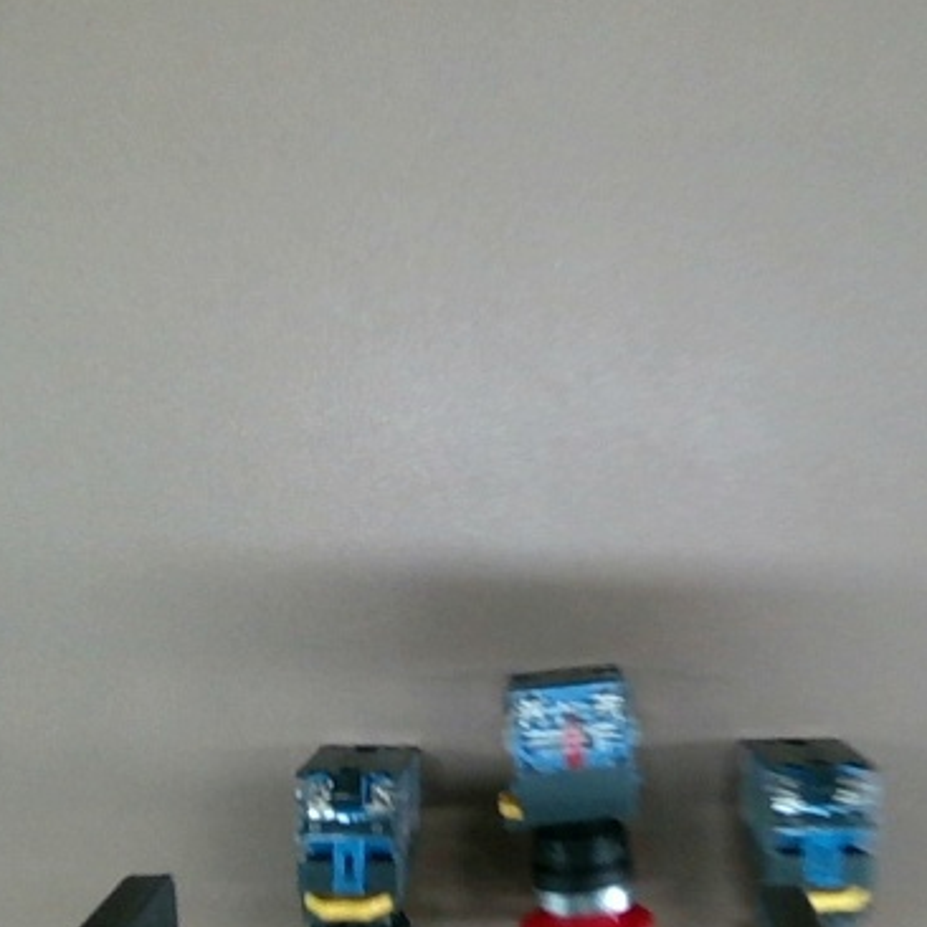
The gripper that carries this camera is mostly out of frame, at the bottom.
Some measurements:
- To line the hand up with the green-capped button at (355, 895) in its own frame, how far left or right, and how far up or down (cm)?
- 3.7 centimetres left and 4.4 centimetres down.
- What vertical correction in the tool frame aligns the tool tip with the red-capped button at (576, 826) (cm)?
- 3.0 centimetres down.
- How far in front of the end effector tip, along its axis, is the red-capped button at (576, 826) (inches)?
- 4.2 inches.
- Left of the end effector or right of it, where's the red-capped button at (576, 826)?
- Right.
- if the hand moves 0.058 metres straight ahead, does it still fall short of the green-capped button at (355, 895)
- Yes.
